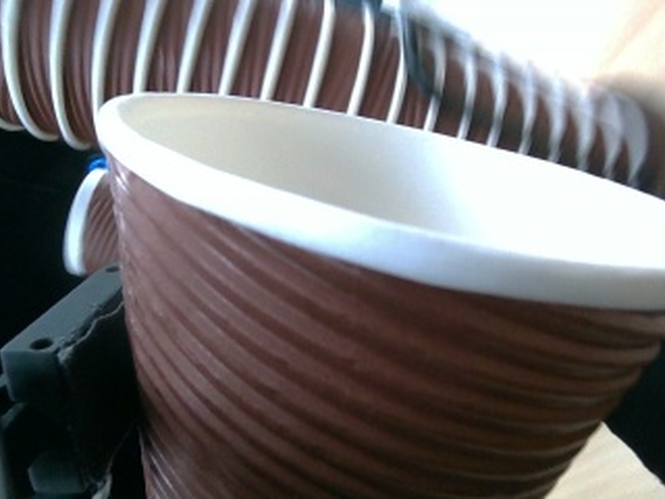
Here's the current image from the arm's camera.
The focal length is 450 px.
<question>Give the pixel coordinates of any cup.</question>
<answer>x=381, y=383</answer>
